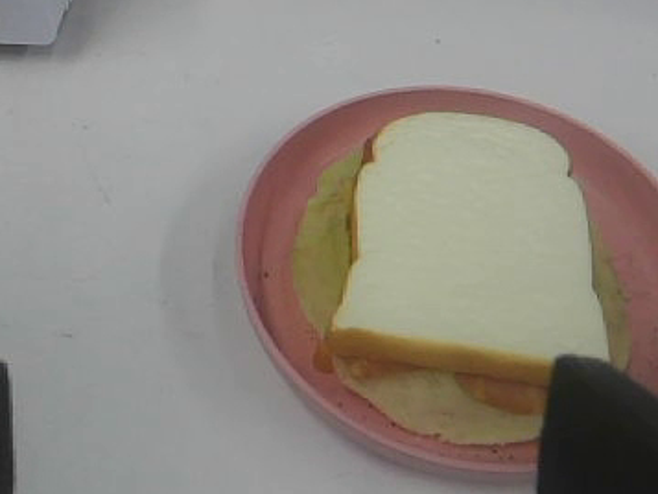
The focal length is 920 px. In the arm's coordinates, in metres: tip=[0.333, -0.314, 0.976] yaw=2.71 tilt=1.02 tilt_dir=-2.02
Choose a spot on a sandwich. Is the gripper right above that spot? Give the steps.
Sandwich: at (472, 249)
Spot straight below the gripper: below the picture
Gap right in the picture: about 0.091 m
Gap up in the picture: about 0.160 m
Picture right, in the arm's axes = (cos(yaw), sin(yaw)) = (cos(2.71), sin(2.71)) = (-0.908, 0.418)
Picture up, in the arm's axes = (-sin(yaw), cos(yaw)) = (-0.418, -0.908)
Move = gap right * picture right + gap up * picture up = 0.091 * (-0.908, 0.418) + 0.160 * (-0.418, -0.908) = (-0.150, -0.107) m
New position = tip + move = (0.333, -0.314) + (-0.150, -0.107) = (0.183, -0.421) m
Distance to move = sqrt((-0.150)^2 + (-0.107)^2) = 0.184 m
Lined up (within 0.02 m)? 0.184 >= 0.02, so no
